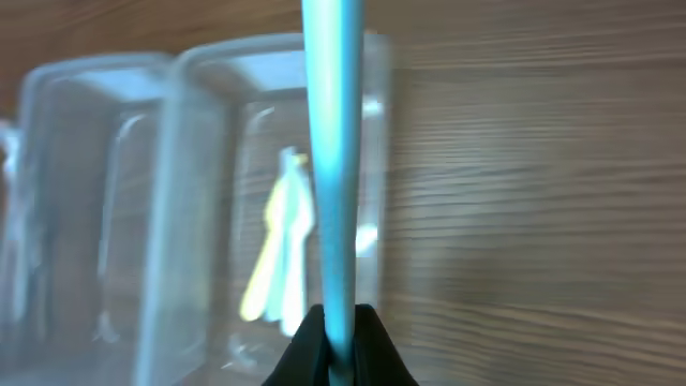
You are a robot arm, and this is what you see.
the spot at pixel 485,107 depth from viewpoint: 12.5in.
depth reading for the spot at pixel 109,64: 13.2in.
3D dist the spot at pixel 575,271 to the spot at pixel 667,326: 2.7in.
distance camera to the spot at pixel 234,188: 15.2in.
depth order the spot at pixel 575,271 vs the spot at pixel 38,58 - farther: The spot at pixel 38,58.
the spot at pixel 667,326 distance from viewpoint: 10.3in.
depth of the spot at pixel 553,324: 11.2in.
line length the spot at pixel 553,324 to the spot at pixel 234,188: 13.0in.
